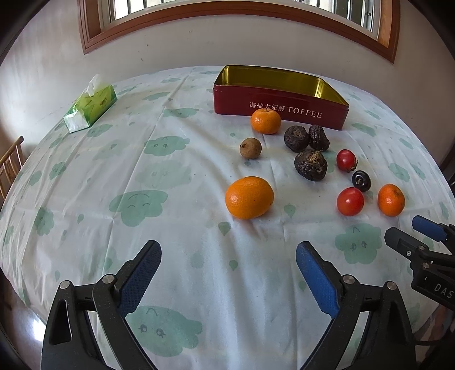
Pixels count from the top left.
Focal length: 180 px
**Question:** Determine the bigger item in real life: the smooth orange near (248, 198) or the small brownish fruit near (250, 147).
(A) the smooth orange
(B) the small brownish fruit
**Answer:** A

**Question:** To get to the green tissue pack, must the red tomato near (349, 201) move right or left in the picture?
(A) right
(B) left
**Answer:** B

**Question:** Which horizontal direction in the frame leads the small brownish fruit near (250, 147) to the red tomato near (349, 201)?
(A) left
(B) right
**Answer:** B

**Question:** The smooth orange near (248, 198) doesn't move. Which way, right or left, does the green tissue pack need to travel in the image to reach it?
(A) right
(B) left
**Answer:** A

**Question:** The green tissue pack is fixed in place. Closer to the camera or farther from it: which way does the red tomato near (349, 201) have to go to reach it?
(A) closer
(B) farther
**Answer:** B

